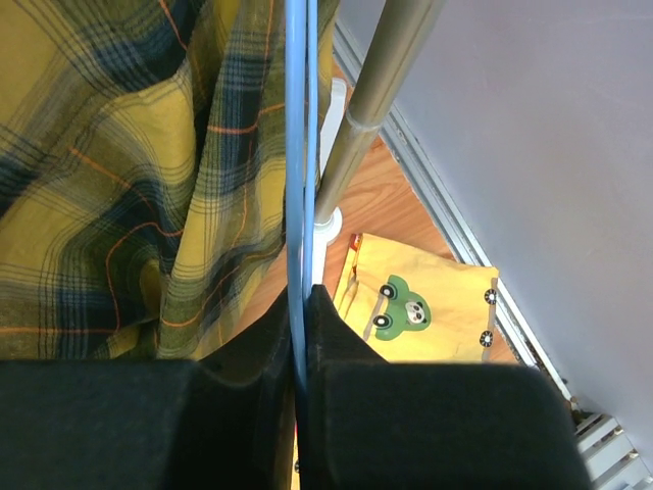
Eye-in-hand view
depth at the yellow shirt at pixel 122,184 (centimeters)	22
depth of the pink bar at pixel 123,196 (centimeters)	not in the image
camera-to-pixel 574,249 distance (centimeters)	40
